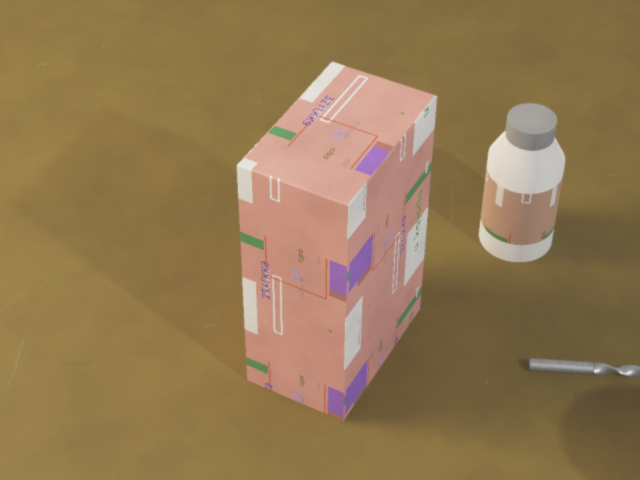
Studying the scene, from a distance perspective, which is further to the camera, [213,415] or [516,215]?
[516,215]

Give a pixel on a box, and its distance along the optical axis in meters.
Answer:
(334,236), 0.677 meters

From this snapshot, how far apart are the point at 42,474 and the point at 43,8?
46.1 cm

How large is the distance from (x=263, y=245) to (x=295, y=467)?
0.130 metres

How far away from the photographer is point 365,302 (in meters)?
0.733

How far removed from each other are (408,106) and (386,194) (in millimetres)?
50

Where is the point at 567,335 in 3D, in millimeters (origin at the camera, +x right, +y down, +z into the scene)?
(150, 58, 821)

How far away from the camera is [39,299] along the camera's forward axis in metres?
0.841

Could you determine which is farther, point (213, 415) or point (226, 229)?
point (226, 229)

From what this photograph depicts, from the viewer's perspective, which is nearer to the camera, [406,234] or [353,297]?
[353,297]

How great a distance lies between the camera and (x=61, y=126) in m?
0.966

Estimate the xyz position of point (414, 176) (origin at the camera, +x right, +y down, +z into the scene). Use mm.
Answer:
(51, -34, 735)

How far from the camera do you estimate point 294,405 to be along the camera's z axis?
78.0 centimetres

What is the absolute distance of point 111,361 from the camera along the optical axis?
0.804m

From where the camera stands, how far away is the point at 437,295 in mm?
845

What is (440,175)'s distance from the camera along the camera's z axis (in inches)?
36.56

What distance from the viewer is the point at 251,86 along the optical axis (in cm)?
100.1

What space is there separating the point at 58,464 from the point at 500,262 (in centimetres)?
30.6
